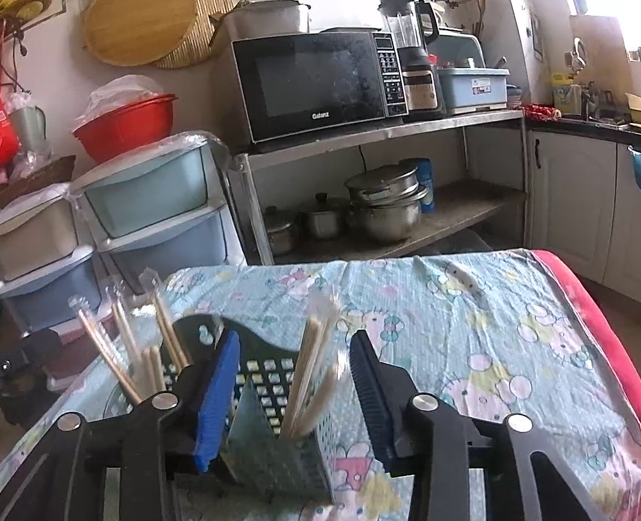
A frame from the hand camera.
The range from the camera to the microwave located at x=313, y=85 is 0.725 metres.
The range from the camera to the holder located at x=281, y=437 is 0.187 metres.
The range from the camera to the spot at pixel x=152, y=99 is 0.619 metres.
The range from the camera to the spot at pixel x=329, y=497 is 0.226 metres.
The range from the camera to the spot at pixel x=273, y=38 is 0.640 metres.
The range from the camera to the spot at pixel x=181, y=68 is 0.851 metres.
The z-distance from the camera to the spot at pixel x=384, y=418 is 0.076 metres.
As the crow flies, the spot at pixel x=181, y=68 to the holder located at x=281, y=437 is 1.064 metres.
